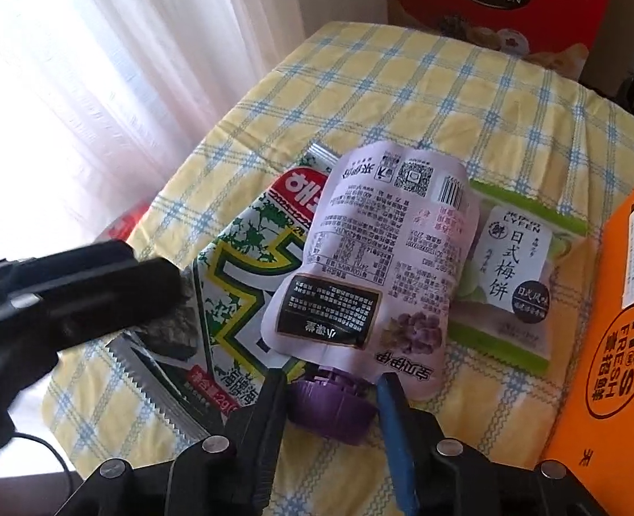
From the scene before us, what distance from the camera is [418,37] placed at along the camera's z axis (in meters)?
0.224

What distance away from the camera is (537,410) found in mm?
109

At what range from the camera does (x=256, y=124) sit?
0.210 meters

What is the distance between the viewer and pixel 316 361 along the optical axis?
0.387ft

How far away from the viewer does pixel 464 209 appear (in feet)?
0.401

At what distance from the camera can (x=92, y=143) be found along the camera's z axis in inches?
11.22

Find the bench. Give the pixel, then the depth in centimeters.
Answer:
(396, 81), 20.5 centimeters

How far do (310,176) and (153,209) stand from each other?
0.381ft

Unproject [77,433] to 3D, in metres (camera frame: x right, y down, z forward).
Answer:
(-0.147, 0.101, 0.154)

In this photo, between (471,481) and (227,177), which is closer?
(471,481)

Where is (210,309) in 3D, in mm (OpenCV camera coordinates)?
(-44, 20, 137)

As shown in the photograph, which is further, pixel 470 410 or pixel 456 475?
pixel 470 410

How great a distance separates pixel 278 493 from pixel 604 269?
0.174 metres

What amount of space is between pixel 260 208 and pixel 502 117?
15.1 centimetres

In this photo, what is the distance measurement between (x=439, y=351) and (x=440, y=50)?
21.7 centimetres

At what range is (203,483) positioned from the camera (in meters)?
0.061

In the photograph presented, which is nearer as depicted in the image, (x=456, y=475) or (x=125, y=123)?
(x=456, y=475)

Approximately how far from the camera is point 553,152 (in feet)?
0.524
